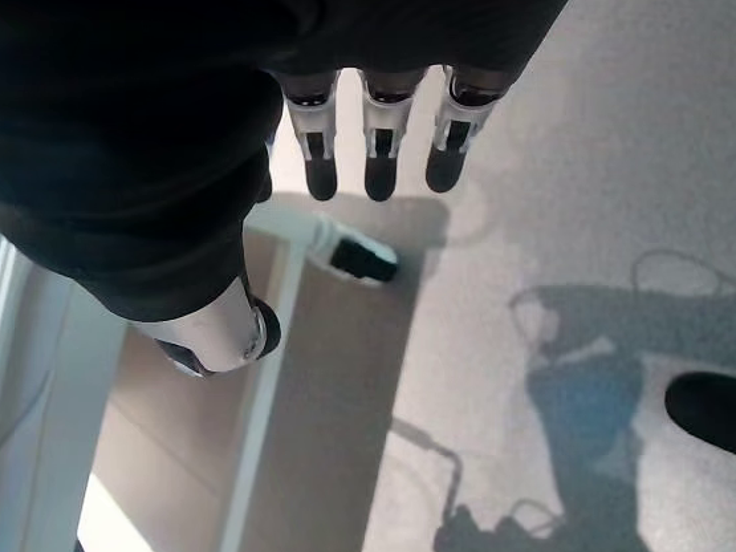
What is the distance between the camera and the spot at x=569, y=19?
0.550 meters.
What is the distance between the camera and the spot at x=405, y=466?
0.610 meters.
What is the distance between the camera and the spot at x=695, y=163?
0.464 meters.
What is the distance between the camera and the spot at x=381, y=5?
0.065 meters.
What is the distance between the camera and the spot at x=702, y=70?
0.468 meters.
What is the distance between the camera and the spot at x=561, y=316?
0.517 meters.
